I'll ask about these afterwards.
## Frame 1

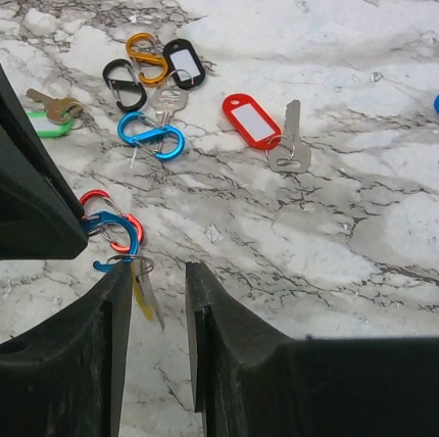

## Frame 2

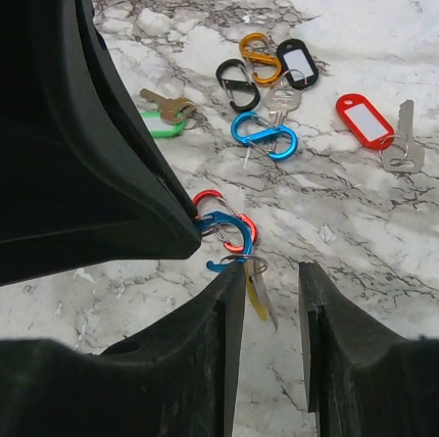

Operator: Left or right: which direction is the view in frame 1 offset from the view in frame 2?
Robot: right
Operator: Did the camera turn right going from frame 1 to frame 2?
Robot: no
